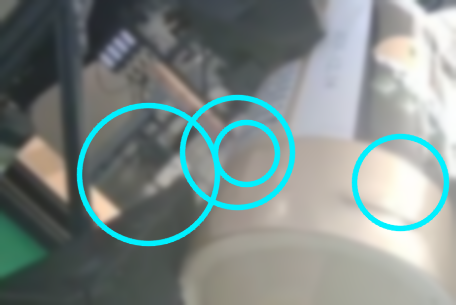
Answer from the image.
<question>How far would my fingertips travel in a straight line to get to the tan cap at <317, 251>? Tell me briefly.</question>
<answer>Roughly 0.029 metres.</answer>
